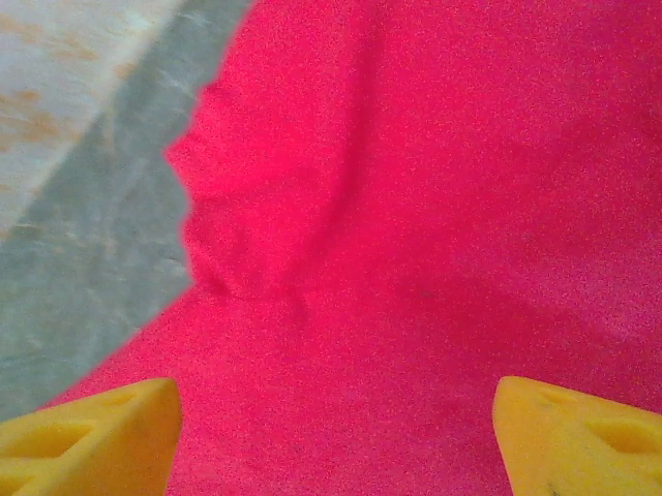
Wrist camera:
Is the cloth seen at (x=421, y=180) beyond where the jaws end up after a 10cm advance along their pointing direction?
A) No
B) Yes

A) No

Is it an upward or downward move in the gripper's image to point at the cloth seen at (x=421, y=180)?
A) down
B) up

B) up

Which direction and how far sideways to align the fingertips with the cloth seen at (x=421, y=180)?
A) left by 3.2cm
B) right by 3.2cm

B) right by 3.2cm

